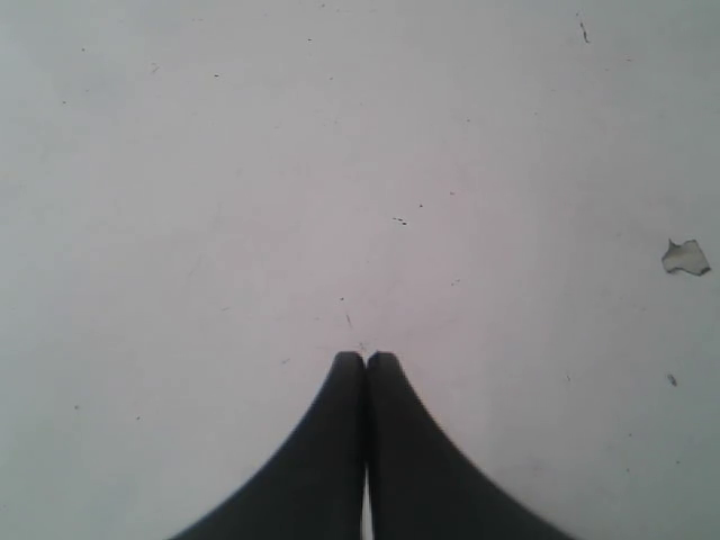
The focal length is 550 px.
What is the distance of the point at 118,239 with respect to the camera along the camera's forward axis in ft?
1.10

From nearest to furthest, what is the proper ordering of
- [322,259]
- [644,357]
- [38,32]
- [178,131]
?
[644,357] → [322,259] → [178,131] → [38,32]

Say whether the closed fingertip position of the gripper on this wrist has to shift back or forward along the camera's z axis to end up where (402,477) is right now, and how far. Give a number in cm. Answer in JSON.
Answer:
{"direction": "back", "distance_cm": 4.7}

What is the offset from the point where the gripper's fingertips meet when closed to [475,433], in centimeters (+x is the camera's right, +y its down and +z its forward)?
(4.9, 4.9, 12.0)

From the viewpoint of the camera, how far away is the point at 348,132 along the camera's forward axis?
1.232 ft

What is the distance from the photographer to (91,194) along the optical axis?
0.36m

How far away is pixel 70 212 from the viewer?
35.4 cm

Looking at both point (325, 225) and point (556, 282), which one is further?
point (325, 225)

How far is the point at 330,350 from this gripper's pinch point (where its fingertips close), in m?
0.15

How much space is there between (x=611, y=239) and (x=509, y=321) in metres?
0.08

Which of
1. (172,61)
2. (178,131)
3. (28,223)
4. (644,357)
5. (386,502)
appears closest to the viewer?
(386,502)

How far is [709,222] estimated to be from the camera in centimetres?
29.9

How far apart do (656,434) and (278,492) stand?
216 mm

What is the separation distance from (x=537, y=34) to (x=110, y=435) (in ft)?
1.28

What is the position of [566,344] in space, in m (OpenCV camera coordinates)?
(0.098, 0.047, 0.261)

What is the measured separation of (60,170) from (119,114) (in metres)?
0.06

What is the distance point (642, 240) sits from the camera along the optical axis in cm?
29.5

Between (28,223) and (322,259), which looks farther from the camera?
(28,223)

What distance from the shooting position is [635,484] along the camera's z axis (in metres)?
0.22

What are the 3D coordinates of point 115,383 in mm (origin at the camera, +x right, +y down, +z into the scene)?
(-118, 67, 272)

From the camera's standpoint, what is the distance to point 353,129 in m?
0.38

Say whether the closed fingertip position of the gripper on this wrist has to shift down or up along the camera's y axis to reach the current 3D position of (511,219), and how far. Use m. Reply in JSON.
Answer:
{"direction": "up", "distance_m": 0.046}

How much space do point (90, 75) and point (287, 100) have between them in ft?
0.58

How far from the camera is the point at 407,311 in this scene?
28.1cm

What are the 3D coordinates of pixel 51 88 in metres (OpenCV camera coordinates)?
(-0.248, -0.127, 0.452)

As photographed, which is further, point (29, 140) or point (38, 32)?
point (38, 32)

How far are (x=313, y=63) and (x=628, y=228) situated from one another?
0.26 m
